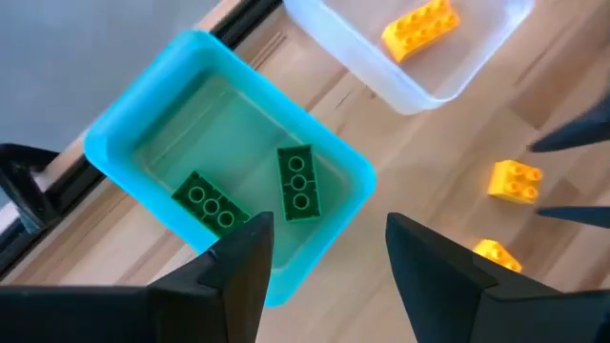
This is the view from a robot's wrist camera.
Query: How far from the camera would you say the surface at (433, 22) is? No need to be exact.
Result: ~29 centimeters
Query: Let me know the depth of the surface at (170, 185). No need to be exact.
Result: ~28 centimeters
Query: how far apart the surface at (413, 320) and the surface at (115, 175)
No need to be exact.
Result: ~22 centimeters
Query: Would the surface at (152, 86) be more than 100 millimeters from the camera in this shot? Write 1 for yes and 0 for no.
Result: 1
